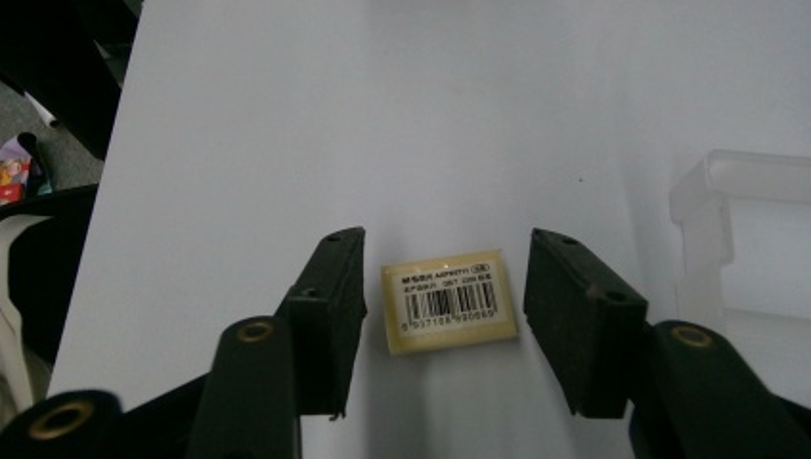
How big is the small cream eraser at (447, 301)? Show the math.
Physical size: about 3.1 cm
Edge pixels: (385, 311), (506, 293)
Size in pixels = sqrt((506 - 385)^2 + (311 - 293)^2) = 122 px
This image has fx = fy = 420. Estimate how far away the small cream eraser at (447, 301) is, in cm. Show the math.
Distance = focal length * physical size / size in pixels = 420 * 3.1 / 122 = 10.7 cm
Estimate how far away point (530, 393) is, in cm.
10.8
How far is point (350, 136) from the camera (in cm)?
14.2
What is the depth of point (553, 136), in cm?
13.6
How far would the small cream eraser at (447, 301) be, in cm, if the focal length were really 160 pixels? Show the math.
Distance = focal length * physical size / size in pixels = 160 * 3.1 / 122 = 4.1 cm
